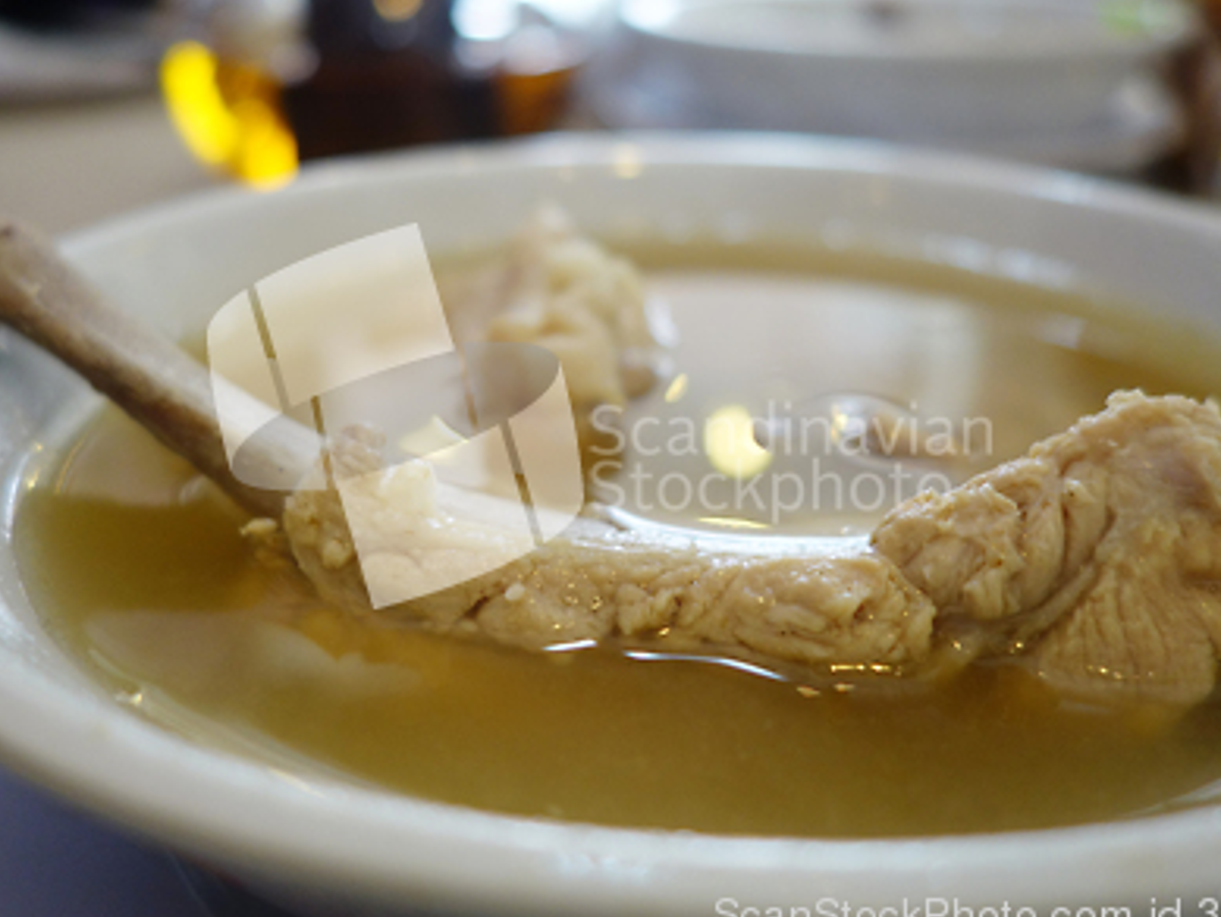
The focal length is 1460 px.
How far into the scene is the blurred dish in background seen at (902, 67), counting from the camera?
15.3 in

